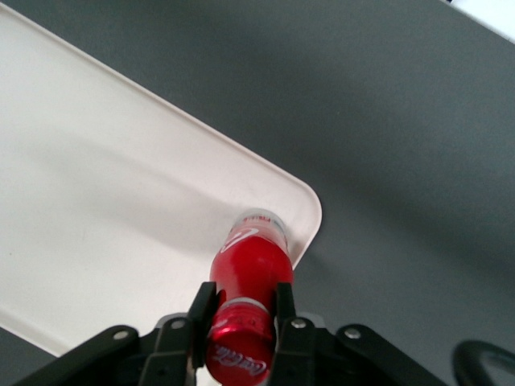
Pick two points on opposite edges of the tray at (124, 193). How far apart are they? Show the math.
Real size ≈ 27.4 cm
Edge pixels: (27, 339), (167, 103)
Size in pixels = √((167 − 27)² + (339 − 103)²) = 274 px
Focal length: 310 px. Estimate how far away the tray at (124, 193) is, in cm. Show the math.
Distance from the camera = focal length × real size / size in pixels = 310 × 27.4 / 274 = 31.0 cm
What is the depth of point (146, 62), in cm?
28.5
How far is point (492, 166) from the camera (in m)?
0.294
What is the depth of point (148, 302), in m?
0.305
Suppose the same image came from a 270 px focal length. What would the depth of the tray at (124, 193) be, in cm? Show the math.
Distance from the camera = focal length × real size / size in pixels = 270 × 27.4 / 274 = 27.0 cm
